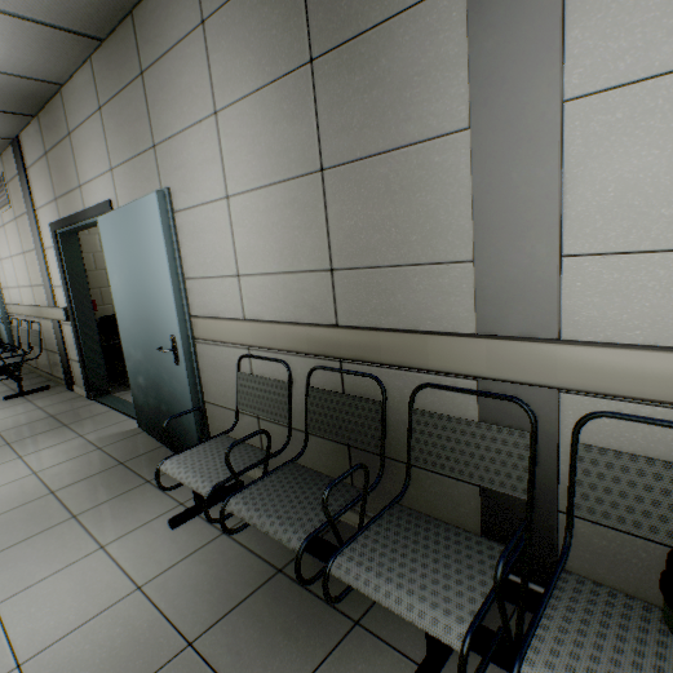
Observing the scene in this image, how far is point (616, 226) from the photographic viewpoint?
1.30 m

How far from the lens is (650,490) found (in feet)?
4.29

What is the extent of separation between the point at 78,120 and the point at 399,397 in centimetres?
396

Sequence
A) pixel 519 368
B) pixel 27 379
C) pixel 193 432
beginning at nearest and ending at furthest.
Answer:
pixel 519 368
pixel 193 432
pixel 27 379

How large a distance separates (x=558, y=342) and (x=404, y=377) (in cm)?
71

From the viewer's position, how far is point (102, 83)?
3314 millimetres

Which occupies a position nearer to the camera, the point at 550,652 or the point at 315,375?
the point at 550,652

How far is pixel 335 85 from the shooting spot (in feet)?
6.13

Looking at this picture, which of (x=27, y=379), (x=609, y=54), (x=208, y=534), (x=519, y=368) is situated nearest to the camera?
(x=609, y=54)

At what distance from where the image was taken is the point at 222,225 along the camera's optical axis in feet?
8.70

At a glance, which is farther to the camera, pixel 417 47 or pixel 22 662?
pixel 22 662

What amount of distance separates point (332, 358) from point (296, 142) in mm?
1133

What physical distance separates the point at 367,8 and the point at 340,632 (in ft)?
8.50

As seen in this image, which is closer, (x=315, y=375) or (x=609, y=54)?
(x=609, y=54)

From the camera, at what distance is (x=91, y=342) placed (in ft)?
16.7

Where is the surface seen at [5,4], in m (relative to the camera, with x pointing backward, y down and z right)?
(-2.59, -2.11, -2.11)

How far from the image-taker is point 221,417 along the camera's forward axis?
3187mm

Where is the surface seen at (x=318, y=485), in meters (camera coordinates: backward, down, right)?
(-2.00, 0.72, -0.09)

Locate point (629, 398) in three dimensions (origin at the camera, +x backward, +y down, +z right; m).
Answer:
(-1.33, 0.20, 0.94)

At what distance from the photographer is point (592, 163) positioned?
131 cm

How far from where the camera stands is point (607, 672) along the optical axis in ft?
3.46

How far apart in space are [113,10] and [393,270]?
275 cm

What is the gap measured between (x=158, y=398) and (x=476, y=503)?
2685 millimetres
